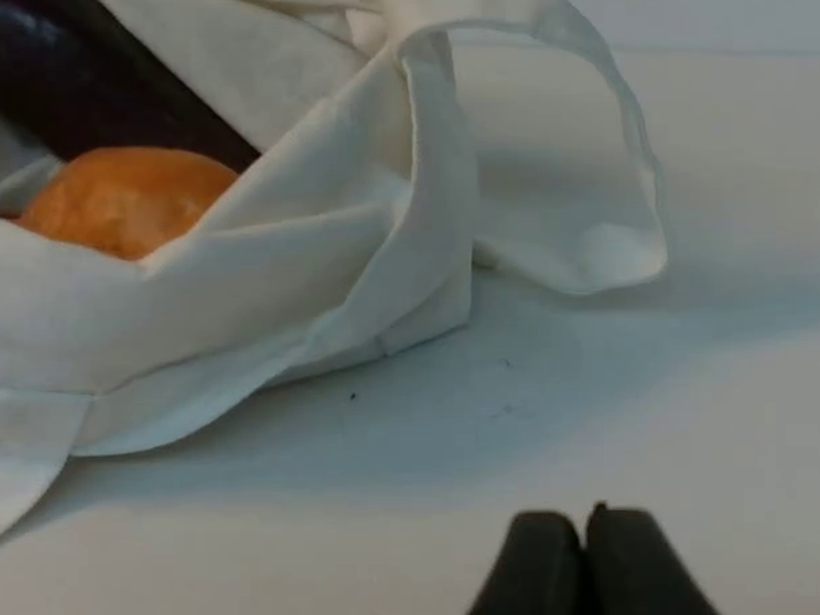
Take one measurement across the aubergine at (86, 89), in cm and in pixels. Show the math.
Physical span ≈ 4.2 cm
Endpoints: (39, 140), (136, 38)
Span in the image = √((136 - 39)² + (140 - 38)²) = 141 px
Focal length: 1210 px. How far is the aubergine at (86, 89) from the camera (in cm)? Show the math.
Distance = focal length × physical span / span in the image = 1210 × 4.2 / 141 = 36.0 cm
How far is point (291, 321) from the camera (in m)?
0.314
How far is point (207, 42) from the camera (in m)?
0.370
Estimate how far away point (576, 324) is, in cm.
38.4
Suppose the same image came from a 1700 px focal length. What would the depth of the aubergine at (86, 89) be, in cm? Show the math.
Distance = focal length × physical span / span in the image = 1700 × 4.2 / 141 = 50.6 cm
